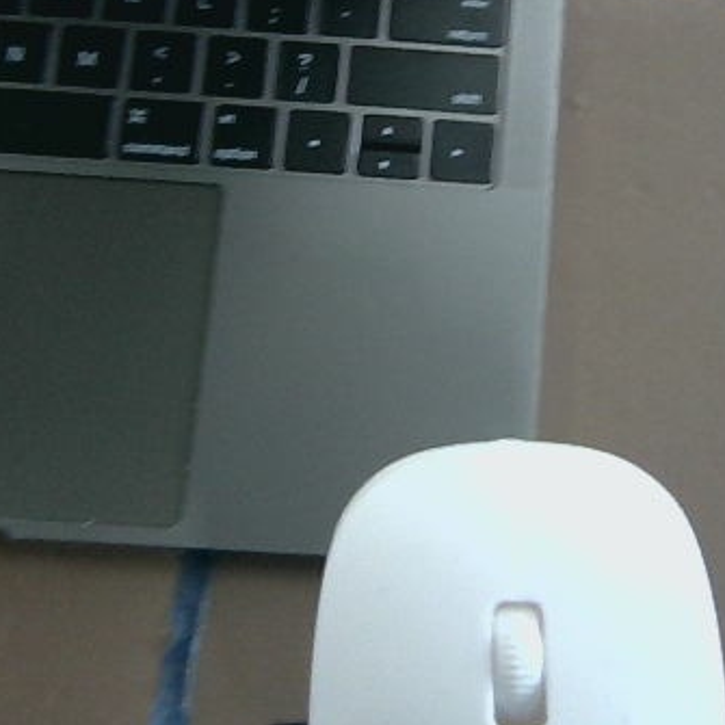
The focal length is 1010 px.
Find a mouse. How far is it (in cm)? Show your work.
Pixel: (453, 600)
Edge pixels: (321, 592), (710, 592)
Size in the image = 710 - 321 = 389 px
Real size: about 5.5 cm
Depth = focal length * real size / size in the image = 1010 * 5.5 / 389 = 14.3 cm
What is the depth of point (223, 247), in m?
0.26
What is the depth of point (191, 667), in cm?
25.1
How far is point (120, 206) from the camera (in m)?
0.26
